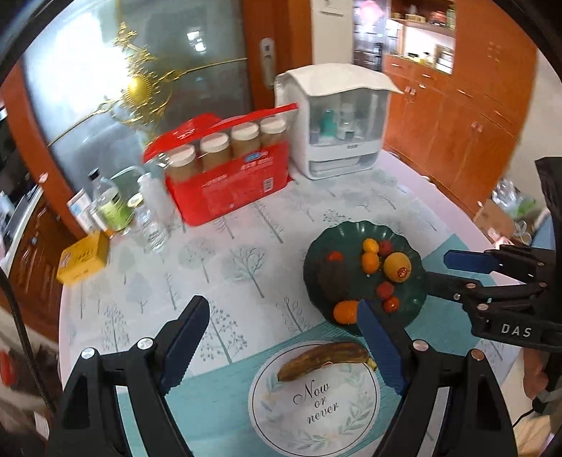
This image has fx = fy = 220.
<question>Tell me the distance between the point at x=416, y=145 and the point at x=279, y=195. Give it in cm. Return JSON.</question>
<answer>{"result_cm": 189.0}</answer>
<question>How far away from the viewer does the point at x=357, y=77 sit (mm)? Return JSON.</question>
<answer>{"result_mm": 413}</answer>
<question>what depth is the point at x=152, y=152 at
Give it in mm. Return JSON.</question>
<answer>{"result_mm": 342}</answer>
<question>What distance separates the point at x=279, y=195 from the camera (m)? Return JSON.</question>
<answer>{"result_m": 0.559}</answer>
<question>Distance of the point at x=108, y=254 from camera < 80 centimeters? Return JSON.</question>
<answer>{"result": true}</answer>
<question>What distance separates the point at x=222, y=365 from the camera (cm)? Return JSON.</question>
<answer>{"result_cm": 29.9}</answer>
